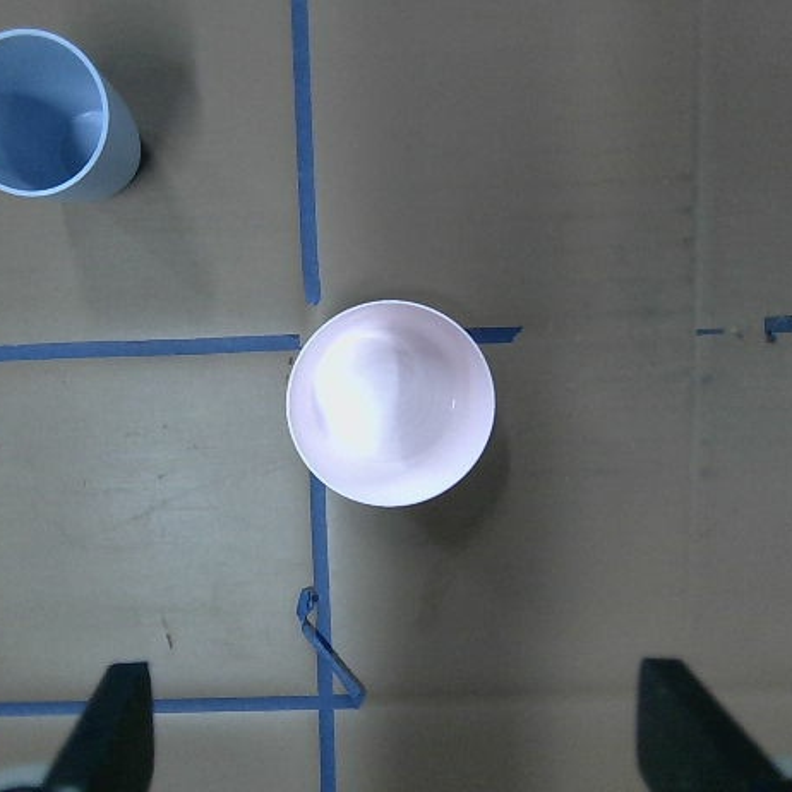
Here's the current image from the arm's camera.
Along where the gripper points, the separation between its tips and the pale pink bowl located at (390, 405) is 0.338 m.
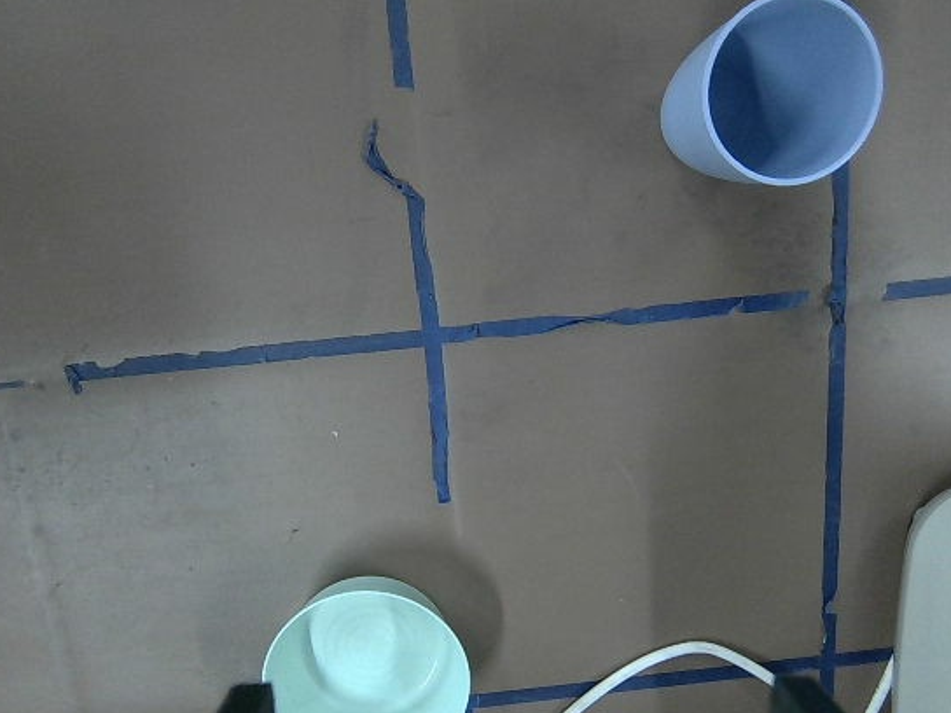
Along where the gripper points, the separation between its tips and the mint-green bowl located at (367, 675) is 0.335 m.
